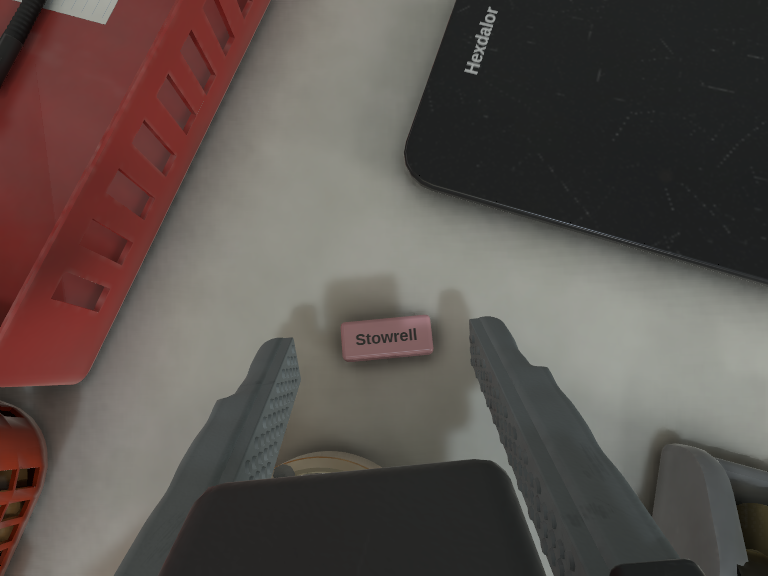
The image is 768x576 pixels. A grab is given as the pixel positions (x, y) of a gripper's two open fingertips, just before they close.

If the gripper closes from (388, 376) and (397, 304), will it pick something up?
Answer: Yes

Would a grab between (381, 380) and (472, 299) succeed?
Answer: No

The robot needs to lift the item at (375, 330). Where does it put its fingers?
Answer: [[385, 299], [389, 383]]

